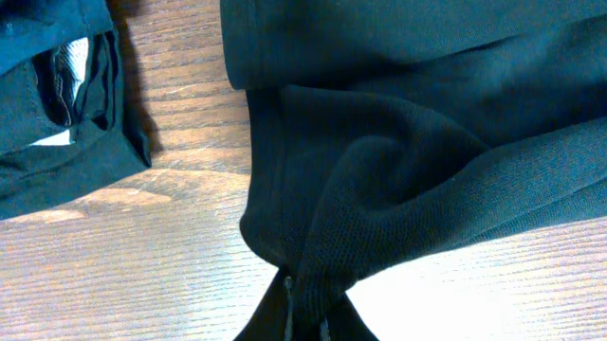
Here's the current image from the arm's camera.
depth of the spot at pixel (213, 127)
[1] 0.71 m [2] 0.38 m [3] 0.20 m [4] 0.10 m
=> 3
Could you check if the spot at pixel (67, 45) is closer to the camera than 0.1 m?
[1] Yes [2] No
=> 2
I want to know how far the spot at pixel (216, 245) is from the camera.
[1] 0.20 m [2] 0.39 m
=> 1
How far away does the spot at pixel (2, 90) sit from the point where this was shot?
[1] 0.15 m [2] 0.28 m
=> 1
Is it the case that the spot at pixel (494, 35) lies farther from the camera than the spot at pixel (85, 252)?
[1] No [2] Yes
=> 1
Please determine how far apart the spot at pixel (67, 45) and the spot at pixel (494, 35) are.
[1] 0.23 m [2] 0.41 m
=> 1
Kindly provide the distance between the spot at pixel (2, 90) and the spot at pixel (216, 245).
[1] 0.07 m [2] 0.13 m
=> 2
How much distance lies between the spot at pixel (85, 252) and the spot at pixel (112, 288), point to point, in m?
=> 0.03 m
